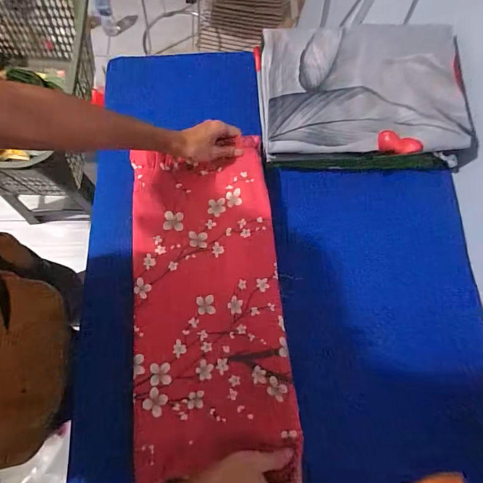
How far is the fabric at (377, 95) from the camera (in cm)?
59.4
